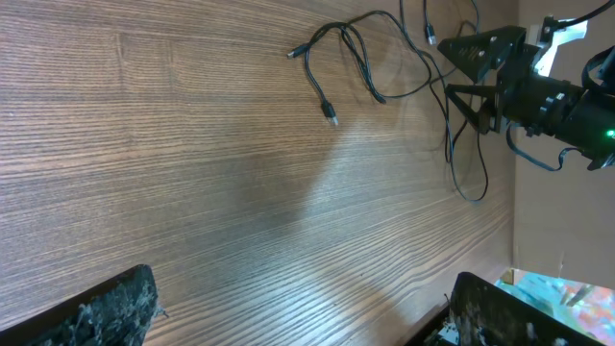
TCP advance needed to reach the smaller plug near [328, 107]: 11 inches
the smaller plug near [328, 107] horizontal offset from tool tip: Right by 1 inch
